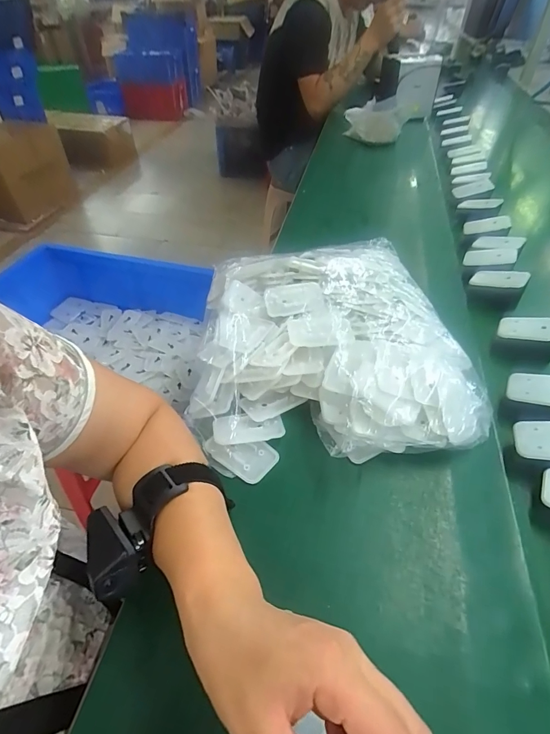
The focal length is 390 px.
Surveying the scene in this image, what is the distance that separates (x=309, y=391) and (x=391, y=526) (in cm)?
14.4

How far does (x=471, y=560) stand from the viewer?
0.988 ft

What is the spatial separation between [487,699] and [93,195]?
231.8cm

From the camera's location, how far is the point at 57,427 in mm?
244

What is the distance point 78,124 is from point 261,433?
2250 millimetres

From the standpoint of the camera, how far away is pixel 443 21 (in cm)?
160.5

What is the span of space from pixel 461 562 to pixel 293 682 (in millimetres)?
190

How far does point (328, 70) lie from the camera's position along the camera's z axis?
1.006 m

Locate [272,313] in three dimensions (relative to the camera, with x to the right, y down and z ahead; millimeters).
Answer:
(-3, -64, 457)

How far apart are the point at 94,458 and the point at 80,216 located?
80.76 inches

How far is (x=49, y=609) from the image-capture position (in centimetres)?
30.4

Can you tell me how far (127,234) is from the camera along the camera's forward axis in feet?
6.406

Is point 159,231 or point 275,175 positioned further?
point 159,231

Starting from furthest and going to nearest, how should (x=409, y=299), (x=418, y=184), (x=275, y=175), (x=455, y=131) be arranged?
1. (x=275, y=175)
2. (x=455, y=131)
3. (x=418, y=184)
4. (x=409, y=299)

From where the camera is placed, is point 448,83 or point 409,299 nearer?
point 409,299

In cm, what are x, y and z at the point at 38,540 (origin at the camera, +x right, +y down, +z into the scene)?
(-13.4, 9.8, 21.8)

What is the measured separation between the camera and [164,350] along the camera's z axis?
728 mm

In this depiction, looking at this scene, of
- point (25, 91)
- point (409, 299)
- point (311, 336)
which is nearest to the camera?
point (311, 336)

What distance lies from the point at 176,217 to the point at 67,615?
1962mm

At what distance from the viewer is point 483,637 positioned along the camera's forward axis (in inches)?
10.52

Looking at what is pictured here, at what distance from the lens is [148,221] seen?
196.8 centimetres

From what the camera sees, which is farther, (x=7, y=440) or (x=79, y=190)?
(x=79, y=190)

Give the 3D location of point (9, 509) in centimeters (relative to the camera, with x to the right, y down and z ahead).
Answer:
(-14.1, 7.6, 20.5)
